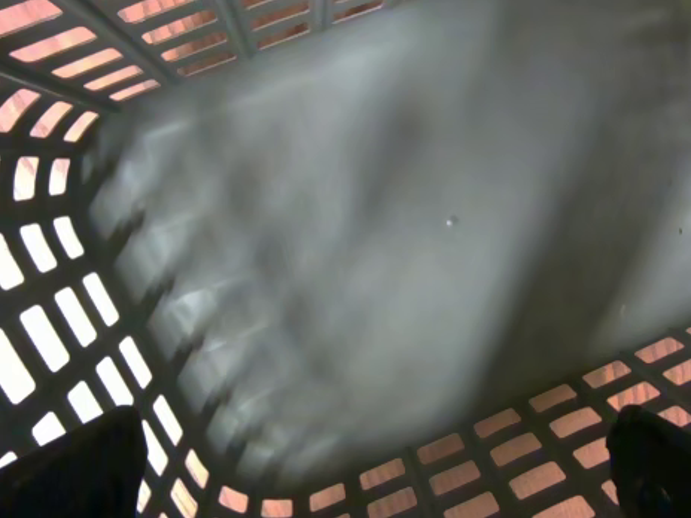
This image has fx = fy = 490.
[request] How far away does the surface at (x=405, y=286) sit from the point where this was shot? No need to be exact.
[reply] About 0.28 m from the camera.
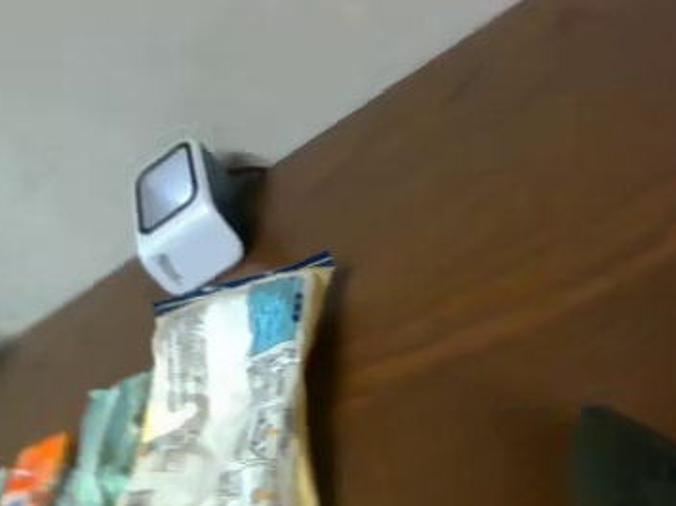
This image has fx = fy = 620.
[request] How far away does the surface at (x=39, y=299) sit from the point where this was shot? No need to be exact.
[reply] About 0.75 m from the camera.
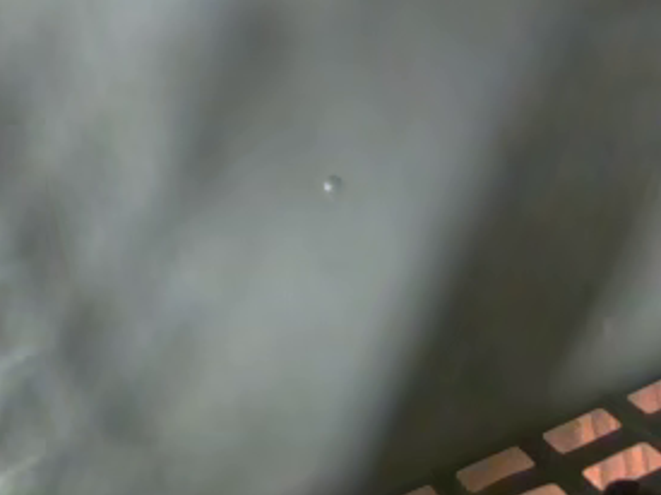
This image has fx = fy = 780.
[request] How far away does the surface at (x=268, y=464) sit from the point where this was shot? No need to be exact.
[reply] About 0.29 m from the camera.
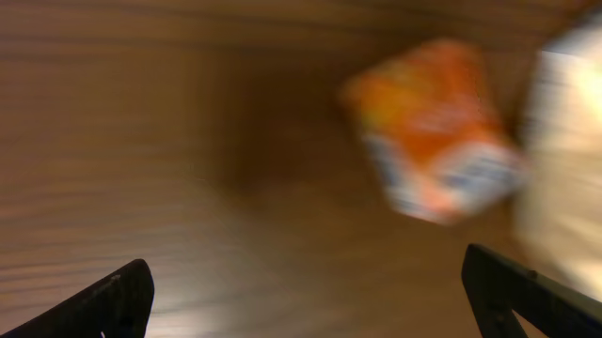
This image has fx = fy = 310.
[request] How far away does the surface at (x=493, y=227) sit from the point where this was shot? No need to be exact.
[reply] About 0.18 m from the camera.
